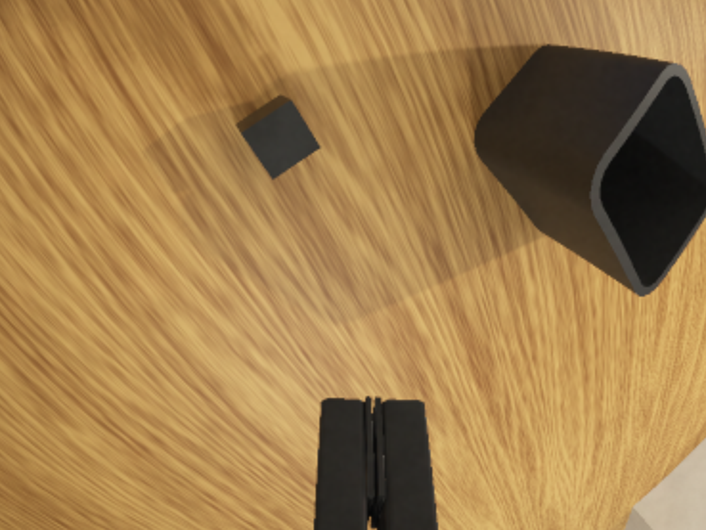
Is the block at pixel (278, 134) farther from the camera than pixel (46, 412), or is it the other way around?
Pixel (46, 412)
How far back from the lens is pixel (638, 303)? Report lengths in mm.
351mm
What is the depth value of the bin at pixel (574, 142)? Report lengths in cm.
16.0cm
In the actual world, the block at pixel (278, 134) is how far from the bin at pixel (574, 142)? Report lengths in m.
0.117m
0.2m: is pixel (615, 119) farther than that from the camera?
No
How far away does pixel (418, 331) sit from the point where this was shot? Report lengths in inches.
10.5in
